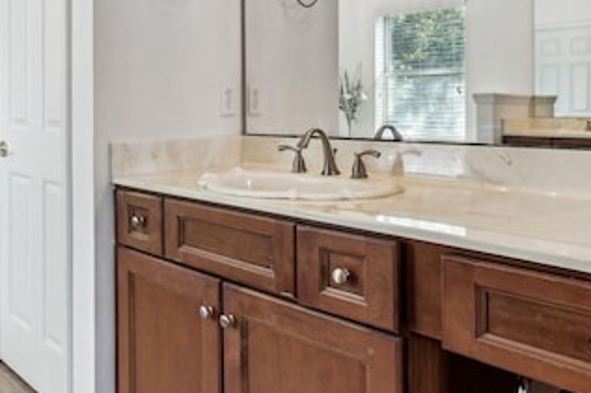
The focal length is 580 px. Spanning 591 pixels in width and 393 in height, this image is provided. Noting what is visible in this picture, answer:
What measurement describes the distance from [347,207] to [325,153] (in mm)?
531

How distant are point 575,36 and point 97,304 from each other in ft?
4.81

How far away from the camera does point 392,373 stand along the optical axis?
111 cm

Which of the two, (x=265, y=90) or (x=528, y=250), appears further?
(x=265, y=90)

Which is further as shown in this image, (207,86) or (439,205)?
(207,86)

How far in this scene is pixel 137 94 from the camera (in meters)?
1.73

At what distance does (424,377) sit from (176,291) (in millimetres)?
678

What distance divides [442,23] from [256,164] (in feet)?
2.54

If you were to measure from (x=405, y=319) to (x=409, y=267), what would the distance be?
9cm

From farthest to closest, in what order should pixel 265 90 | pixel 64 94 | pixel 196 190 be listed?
1. pixel 265 90
2. pixel 64 94
3. pixel 196 190

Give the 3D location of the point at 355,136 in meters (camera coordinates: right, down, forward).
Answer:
(0.18, -0.19, 1.84)

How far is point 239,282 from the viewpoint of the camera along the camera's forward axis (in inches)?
54.1

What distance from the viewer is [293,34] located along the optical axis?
1.96 m

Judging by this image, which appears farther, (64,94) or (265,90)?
(265,90)

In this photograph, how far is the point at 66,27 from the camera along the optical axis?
1.67 metres

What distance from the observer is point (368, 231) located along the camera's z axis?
44.5 inches

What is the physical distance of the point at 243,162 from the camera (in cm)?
207

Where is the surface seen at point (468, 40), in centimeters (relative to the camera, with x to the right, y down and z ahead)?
(47, -43, 160)

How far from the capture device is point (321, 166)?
1.91 m

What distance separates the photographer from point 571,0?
1.43m

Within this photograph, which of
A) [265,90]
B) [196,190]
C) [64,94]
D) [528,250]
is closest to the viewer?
[528,250]

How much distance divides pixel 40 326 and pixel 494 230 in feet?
5.95

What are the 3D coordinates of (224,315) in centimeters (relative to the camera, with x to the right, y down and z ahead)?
(-17, 27, 141)
